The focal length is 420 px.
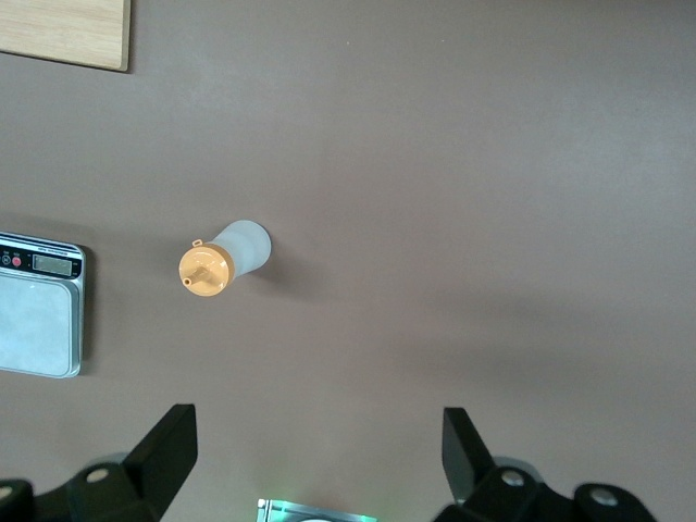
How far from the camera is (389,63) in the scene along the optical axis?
0.53 metres

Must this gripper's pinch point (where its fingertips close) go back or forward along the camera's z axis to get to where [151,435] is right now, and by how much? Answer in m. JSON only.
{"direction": "back", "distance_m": 0.037}

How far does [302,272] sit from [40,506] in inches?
19.47

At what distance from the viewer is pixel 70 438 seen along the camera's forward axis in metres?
0.67

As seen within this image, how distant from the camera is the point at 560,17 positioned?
51.2 centimetres

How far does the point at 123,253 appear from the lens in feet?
1.96

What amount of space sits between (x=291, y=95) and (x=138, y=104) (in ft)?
0.67

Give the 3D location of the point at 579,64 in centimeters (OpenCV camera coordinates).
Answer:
(28.6, -24.8, 52.2)

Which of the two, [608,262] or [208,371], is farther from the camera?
[208,371]

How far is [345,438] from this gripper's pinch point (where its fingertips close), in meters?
0.53

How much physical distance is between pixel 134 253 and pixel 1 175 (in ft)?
0.68

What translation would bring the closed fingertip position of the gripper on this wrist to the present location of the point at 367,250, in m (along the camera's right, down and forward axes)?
(0.033, -0.076, 0.420)

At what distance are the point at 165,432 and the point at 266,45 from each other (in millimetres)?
522

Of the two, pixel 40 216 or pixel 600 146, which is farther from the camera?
pixel 40 216

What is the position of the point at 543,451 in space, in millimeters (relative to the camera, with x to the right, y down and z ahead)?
(295, 290, 641)

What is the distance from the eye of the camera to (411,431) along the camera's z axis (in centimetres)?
64.1

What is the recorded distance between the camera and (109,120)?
558 millimetres

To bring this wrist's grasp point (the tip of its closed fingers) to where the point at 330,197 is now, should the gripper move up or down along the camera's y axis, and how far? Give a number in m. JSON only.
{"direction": "up", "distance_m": 0.148}

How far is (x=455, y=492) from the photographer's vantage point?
0.13 metres

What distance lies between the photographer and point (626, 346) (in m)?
0.60

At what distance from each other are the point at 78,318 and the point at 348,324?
384 millimetres

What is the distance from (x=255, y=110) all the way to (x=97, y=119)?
0.704ft

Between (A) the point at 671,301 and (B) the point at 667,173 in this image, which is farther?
(A) the point at 671,301

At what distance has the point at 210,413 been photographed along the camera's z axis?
648mm

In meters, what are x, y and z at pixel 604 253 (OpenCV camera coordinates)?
(0.347, -0.012, 0.571)
